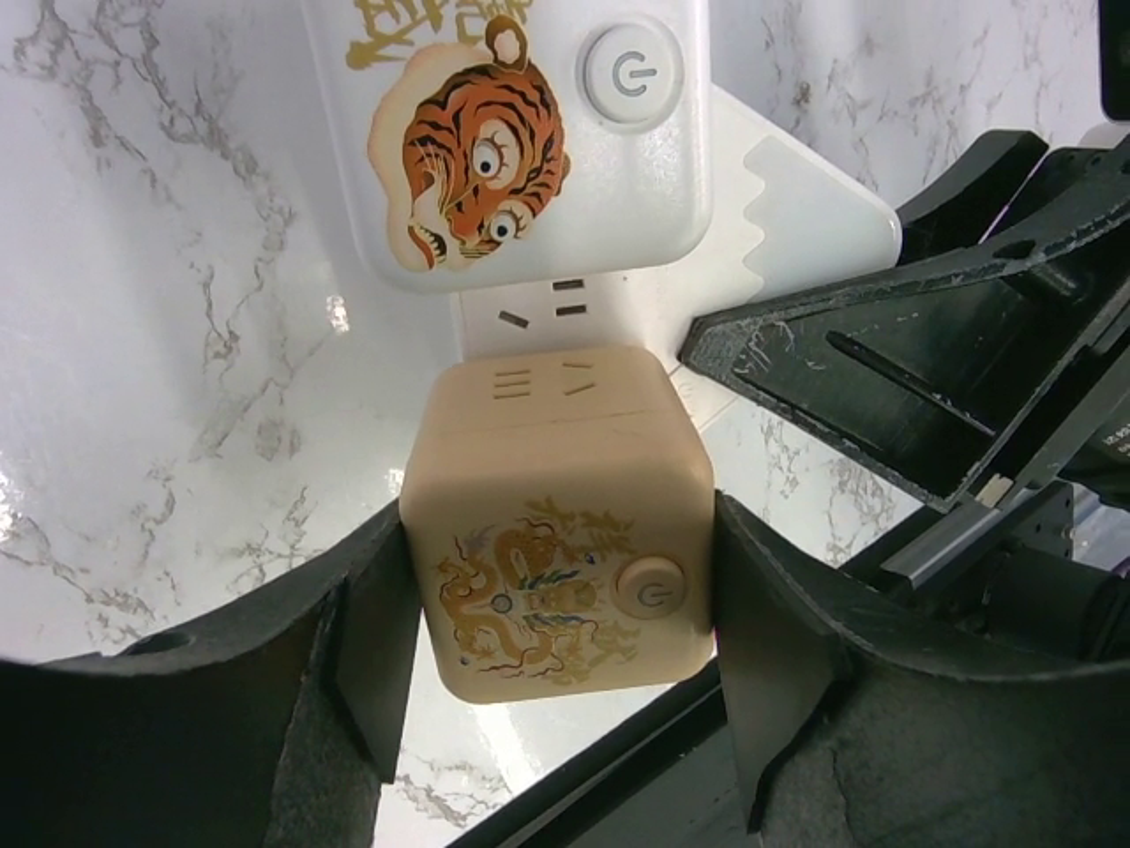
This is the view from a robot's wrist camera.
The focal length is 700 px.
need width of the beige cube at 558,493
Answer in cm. 5.4cm.
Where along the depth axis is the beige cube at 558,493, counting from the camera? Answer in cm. 11.9cm.
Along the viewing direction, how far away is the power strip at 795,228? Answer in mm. 169mm.
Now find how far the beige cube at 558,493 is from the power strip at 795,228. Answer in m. 0.097m.
